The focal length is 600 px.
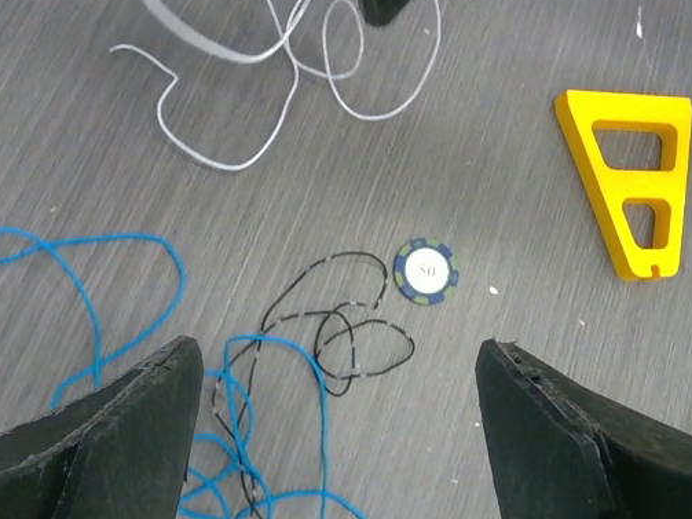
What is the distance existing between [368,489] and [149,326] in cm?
14.8

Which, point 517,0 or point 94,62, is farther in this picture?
point 517,0

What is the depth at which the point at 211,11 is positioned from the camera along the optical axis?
0.363 metres

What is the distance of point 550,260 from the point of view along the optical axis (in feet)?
1.227

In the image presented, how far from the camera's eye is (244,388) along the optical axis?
321 millimetres

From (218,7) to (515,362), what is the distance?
319 mm

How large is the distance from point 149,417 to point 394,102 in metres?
0.303

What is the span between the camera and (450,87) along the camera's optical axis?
38.5 centimetres

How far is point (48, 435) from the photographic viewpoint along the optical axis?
86 millimetres

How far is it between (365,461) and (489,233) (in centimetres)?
15.7

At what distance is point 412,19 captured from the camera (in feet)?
1.280

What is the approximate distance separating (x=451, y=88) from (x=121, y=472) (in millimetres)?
341

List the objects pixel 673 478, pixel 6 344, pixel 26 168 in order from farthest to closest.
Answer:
pixel 26 168 > pixel 6 344 > pixel 673 478

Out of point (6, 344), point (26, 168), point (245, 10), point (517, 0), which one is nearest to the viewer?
point (6, 344)

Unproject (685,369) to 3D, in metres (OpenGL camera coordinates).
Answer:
(0.221, -0.072, -0.378)

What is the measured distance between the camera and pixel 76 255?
1.047ft

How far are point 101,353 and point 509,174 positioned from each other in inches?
10.41

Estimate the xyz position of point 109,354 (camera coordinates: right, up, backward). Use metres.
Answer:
(-0.124, -0.050, -0.312)

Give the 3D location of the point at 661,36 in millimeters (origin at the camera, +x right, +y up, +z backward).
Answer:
(230, 162, -430)

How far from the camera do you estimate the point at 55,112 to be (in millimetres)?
332

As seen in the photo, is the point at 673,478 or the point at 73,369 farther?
the point at 73,369

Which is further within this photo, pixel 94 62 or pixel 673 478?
pixel 94 62

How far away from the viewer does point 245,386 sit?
322 millimetres
